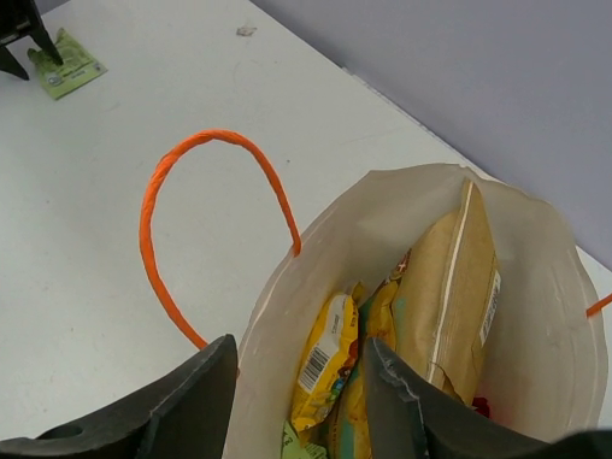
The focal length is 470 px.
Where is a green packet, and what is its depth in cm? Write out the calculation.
Pixel: (80, 69)
Endpoints: (40, 78), (84, 49)
Size in the image = √((84 − 40)² + (78 − 49)²) = 53 px
True size ≈ 8.0 cm
Depth = focal length × true size ÷ size in the image = 470 × 8.0 ÷ 53 = 70.9 cm
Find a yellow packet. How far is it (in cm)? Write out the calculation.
Pixel: (328, 360)
Endpoints: (298, 432), (352, 298)
Size in the image = √((352 − 298)² + (432 − 298)²) = 144 px
True size ≈ 10.9 cm
Depth = focal length × true size ÷ size in the image = 470 × 10.9 ÷ 144 = 35.6 cm
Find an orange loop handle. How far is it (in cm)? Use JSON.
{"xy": [596, 307], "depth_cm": 24.8}
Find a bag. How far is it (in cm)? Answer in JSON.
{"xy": [542, 382], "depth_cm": 27.6}
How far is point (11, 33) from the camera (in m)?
0.609
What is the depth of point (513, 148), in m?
0.555
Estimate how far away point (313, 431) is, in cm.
37.6
